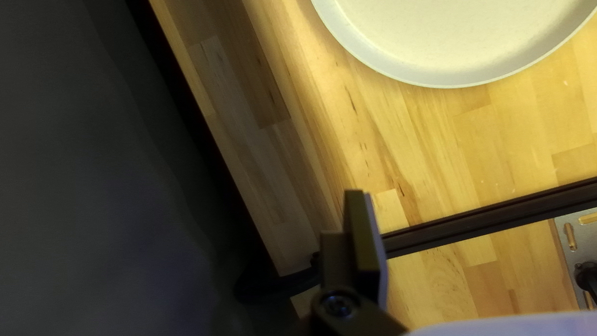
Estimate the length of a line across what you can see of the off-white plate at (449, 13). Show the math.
Physical size ≈ 21.4 cm
Edges: (319, 15), (591, 15)
Size in the image = 591 - 319 = 272 px
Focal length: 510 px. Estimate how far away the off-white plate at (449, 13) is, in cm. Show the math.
Distance = focal length · physical size / size in the image = 510 · 21.4 / 272 = 40.1 cm
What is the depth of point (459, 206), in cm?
48.5
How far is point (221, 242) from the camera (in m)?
0.67
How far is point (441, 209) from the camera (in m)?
0.49
